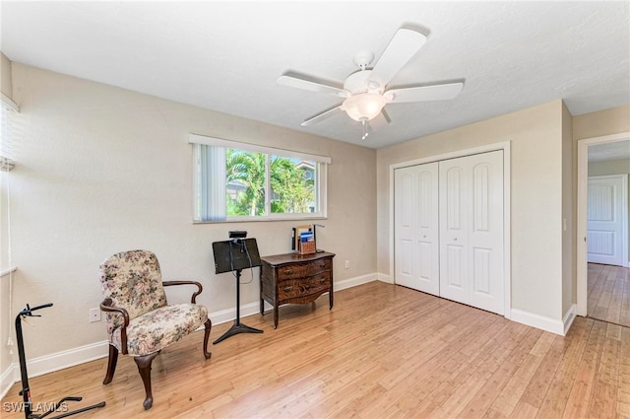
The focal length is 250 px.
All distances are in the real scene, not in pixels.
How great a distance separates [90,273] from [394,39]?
2.87 metres

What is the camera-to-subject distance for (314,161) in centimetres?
357

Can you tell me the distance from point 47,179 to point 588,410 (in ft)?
13.7

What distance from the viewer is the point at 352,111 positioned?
5.84 ft

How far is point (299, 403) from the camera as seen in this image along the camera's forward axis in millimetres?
1638

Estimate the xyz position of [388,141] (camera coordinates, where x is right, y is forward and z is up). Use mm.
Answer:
(1180, 3959, 1093)

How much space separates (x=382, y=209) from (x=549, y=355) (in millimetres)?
2703

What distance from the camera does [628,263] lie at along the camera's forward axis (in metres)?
5.16

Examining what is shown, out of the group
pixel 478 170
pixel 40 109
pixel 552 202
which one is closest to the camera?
pixel 40 109

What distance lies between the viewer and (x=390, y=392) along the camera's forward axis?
172 cm

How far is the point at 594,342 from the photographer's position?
2.33 m

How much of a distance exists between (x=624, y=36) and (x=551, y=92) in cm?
81

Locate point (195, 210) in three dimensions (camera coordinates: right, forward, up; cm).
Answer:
(-129, 266, -1)

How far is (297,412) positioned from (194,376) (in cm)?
90

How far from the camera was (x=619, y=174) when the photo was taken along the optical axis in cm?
530

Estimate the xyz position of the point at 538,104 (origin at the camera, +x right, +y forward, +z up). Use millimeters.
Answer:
(2392, 2629, 1115)

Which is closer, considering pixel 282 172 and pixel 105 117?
pixel 105 117

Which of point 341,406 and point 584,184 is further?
point 584,184

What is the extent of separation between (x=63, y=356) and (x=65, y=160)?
1.60 metres

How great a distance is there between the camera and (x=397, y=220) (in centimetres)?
416

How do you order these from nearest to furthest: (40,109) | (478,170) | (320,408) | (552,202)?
(320,408)
(40,109)
(552,202)
(478,170)

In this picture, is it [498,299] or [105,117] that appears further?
[498,299]

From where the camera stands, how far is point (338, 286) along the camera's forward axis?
12.6 ft
